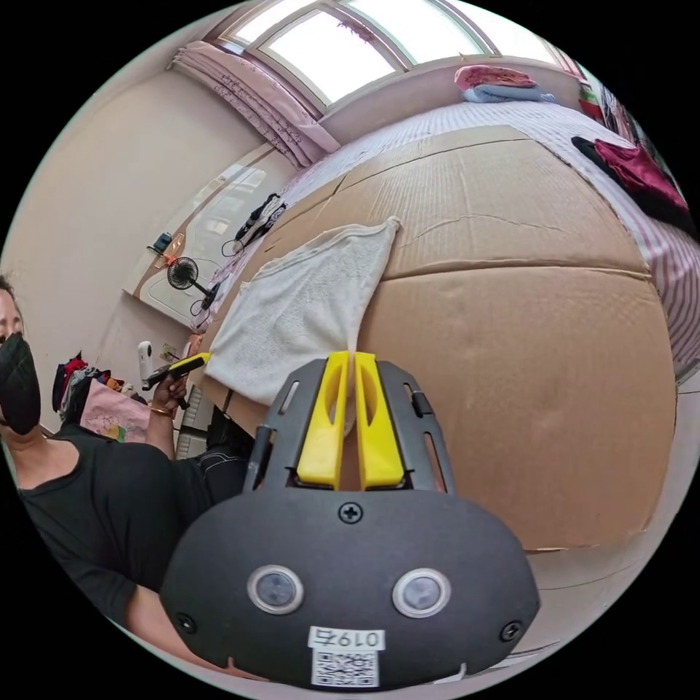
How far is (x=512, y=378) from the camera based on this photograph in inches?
7.22

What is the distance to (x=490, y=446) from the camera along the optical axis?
172 mm

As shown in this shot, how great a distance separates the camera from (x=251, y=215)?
133.3 centimetres

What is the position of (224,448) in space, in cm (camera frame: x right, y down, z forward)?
(-40.2, 28.3, 53.2)

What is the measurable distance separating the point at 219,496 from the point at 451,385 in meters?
0.507

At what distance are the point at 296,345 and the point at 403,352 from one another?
21.6cm

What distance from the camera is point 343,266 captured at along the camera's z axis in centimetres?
41.0

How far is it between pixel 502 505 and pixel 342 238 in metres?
0.575

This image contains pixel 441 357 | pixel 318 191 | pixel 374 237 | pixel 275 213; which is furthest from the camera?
pixel 275 213

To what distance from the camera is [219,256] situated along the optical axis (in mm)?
1611

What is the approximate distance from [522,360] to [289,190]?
262.9 cm

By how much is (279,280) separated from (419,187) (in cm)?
49.5

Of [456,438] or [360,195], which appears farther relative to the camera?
[360,195]

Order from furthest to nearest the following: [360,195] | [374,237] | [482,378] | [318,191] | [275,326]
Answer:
[318,191] > [360,195] > [275,326] > [374,237] > [482,378]

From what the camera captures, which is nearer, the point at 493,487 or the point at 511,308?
the point at 493,487

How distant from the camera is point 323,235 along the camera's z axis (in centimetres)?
52.2

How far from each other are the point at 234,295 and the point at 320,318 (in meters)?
0.833

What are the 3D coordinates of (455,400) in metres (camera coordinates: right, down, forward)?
(0.115, 0.048, 0.212)

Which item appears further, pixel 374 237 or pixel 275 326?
pixel 275 326

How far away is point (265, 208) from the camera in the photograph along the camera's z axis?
51.32 inches

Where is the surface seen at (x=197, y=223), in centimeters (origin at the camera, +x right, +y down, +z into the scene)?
(-155.7, -134.9, 144.8)

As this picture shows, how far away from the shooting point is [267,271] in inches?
27.70

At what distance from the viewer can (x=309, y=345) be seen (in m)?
0.369
